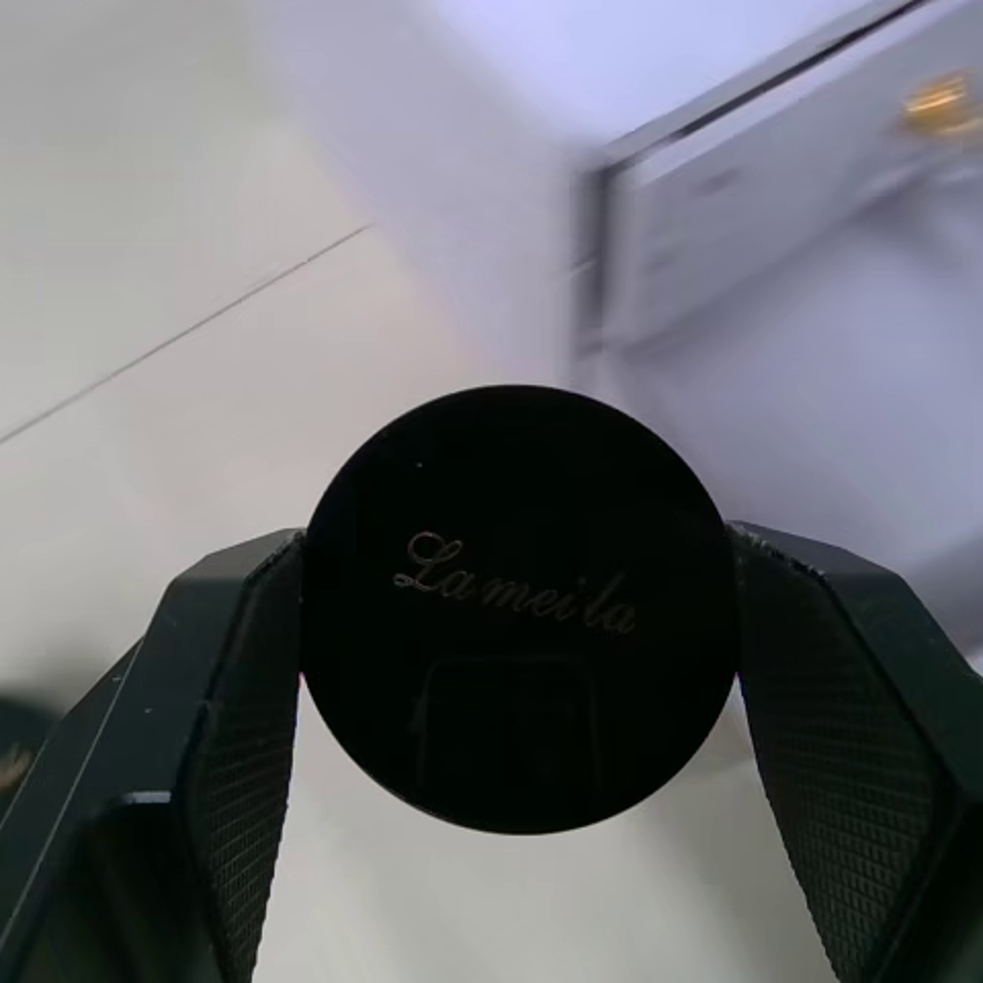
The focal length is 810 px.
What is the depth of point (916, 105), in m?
0.173
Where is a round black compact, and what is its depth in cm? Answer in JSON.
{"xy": [523, 609], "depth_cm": 9.0}
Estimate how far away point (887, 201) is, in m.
0.242
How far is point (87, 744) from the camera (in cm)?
5.8
